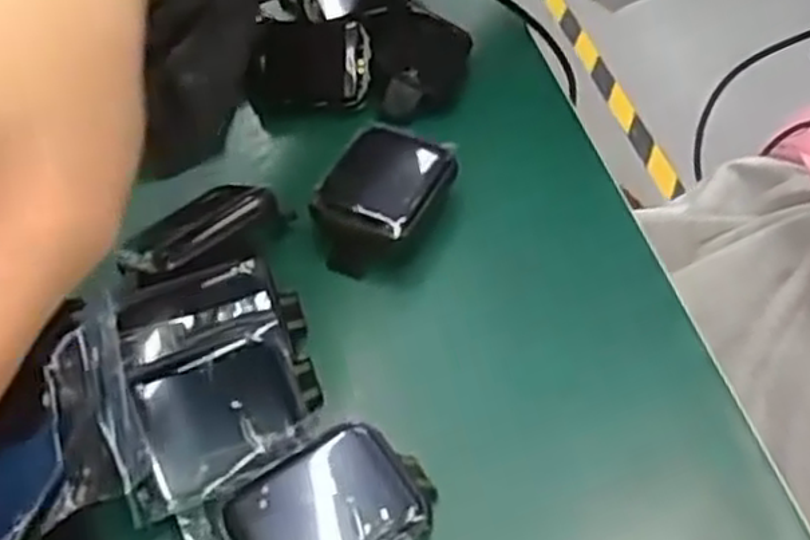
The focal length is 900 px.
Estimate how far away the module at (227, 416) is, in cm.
22.5
